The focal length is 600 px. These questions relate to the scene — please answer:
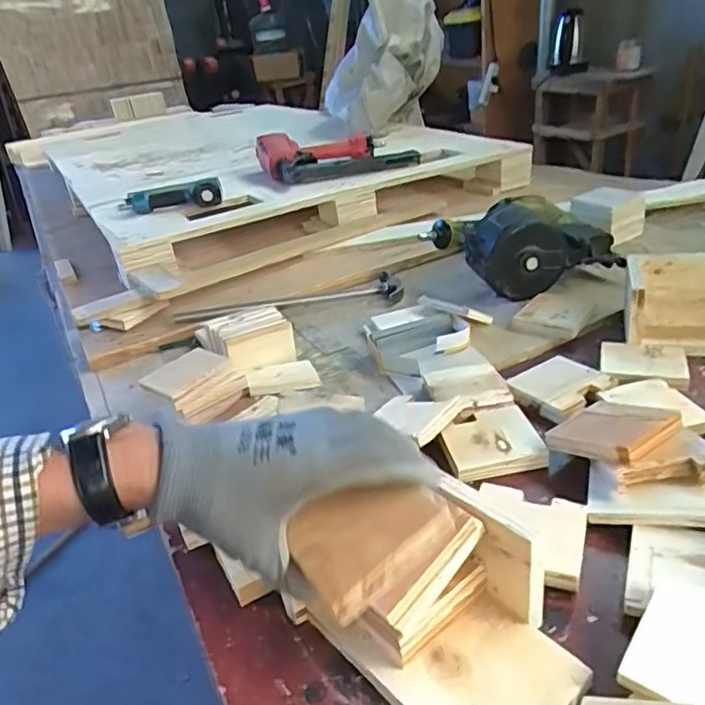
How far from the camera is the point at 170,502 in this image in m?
0.340

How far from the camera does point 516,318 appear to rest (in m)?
0.818

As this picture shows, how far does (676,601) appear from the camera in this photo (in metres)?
0.406

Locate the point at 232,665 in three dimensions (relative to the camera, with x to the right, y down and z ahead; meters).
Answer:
(-0.087, 0.227, 0.435)

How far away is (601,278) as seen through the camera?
0.944 metres

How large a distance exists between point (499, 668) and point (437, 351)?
428 mm

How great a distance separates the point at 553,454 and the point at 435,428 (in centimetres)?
11.9

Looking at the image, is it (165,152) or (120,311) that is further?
(165,152)

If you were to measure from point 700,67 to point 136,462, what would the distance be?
2.604 m

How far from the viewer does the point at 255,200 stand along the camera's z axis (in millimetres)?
1182

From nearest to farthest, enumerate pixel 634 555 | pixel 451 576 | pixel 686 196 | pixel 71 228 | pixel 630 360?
pixel 451 576 → pixel 634 555 → pixel 630 360 → pixel 686 196 → pixel 71 228

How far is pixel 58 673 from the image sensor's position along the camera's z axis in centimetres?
112.0

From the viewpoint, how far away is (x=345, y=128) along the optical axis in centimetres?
166.8

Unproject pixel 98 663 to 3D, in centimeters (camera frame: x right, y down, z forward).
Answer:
(-48.4, 59.2, 114.2)

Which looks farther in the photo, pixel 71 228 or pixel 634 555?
pixel 71 228

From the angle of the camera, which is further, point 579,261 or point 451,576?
point 579,261

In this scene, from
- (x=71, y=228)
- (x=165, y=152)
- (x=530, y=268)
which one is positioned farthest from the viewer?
(x=165, y=152)

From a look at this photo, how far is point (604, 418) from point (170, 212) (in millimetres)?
886

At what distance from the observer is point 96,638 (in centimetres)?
118.4

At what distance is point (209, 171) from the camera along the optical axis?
4.420ft

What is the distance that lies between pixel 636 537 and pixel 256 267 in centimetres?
74.3

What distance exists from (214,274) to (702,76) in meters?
2.169

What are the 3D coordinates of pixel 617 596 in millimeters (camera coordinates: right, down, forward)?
(196, 180, 443)
